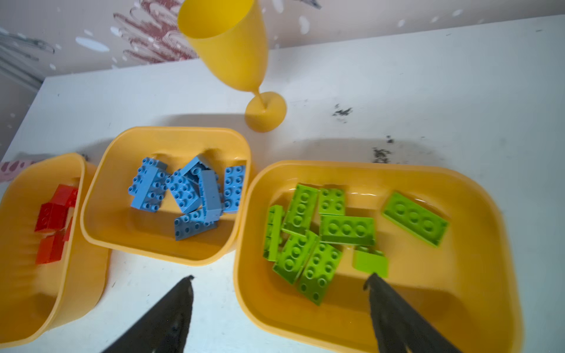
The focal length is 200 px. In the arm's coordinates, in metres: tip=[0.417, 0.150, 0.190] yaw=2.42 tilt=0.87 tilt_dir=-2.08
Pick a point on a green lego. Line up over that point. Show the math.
Green lego: at (418, 221)
Spot straight below the gripper: (312, 267)
Gap right in the picture ≈ 0.126 m
Gap up in the picture ≈ 0.046 m
Picture right, in the arm's axes = (cos(yaw), sin(yaw)) = (cos(2.42), sin(2.42)) = (-0.751, 0.661)
Picture up, in the arm's axes = (-sin(yaw), cos(yaw)) = (-0.661, -0.751)
Move = gap right × picture right + gap up × picture up = 0.126 × (-0.751, 0.661) + 0.046 × (-0.661, -0.751) = (-0.125, 0.049) m
Goal = tip + move = (0.417, 0.150) + (-0.125, 0.049) = (0.292, 0.199) m
Length of the move = √((-0.125)² + 0.049²) = 0.134 m
Lined up before the move (within 0.02 m)? 0.134 ≥ 0.02, so no
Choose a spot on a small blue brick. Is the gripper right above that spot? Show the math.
Small blue brick: at (234, 175)
Spot straight below the gripper: (312, 267)
Gap right in the picture ≈ -0.105 m
Gap up in the picture ≈ 0.117 m
Picture right, in the arm's axes = (cos(yaw), sin(yaw)) = (cos(2.42), sin(2.42)) = (-0.751, 0.661)
Picture up, in the arm's axes = (-sin(yaw), cos(yaw)) = (-0.661, -0.751)
Move = gap right × picture right + gap up × picture up = -0.105 × (-0.751, 0.661) + 0.117 × (-0.661, -0.751) = (0.002, -0.157) m
Goal = tip + move = (0.417, 0.150) + (0.002, -0.157) = (0.419, -0.007) m
Length of the move = √(0.002² + (-0.157)²) = 0.157 m
Lined up (within 0.02 m)? 0.157 ≥ 0.02, so no
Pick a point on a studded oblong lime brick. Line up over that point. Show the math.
Studded oblong lime brick: at (342, 229)
Spot straight below the gripper: (312, 267)
Gap right in the picture ≈ 0.039 m
Gap up in the picture ≈ 0.040 m
Picture right, in the arm's axes = (cos(yaw), sin(yaw)) = (cos(2.42), sin(2.42)) = (-0.751, 0.661)
Picture up, in the arm's axes = (-sin(yaw), cos(yaw)) = (-0.661, -0.751)
Move = gap right × picture right + gap up × picture up = 0.039 × (-0.751, 0.661) + 0.040 × (-0.661, -0.751) = (-0.056, -0.004) m
Goal = tip + move = (0.417, 0.150) + (-0.056, -0.004) = (0.361, 0.146) m
Length of the move = √((-0.056)² + (-0.004)²) = 0.056 m
Lined up before the move (within 0.02 m)? 0.056 ≥ 0.02, so no
